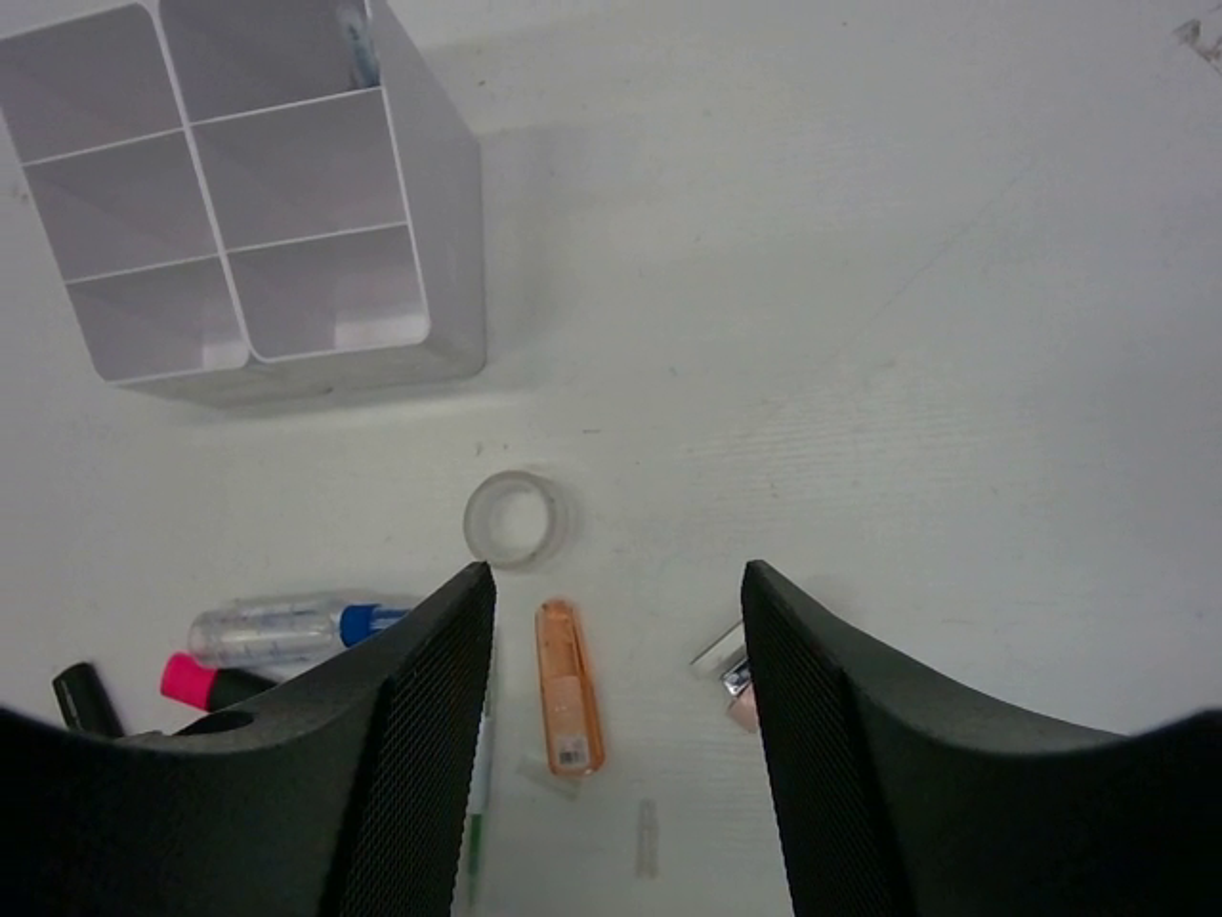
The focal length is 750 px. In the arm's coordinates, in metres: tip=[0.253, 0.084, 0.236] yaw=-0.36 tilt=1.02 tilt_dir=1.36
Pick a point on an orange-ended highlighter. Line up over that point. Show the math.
Orange-ended highlighter: pixel (566, 679)
Where the gripper would land: (738, 563)
Offset right in the image ~ -0.084 m
Offset up in the image ~ -0.056 m
Image right, in the arm's axes = (cos(yaw), sin(yaw)) = (cos(-0.36), sin(-0.36)) = (0.936, -0.352)
Image up, in the arm's axes = (-sin(yaw), cos(yaw)) = (0.352, 0.936)
Move = offset right * image right + offset up * image up = -0.084 * (0.936, -0.352) + (-0.056) * (0.352, 0.936) = (-0.098, -0.023) m
Goal = tip + move = (0.253, 0.084) + (-0.098, -0.023) = (0.155, 0.061) m
Length of the move = sqrt((-0.098)**2 + (-0.023)**2) = 0.101 m
Lined up before the move (within 0.02 m)? 0.101 >= 0.02, so no
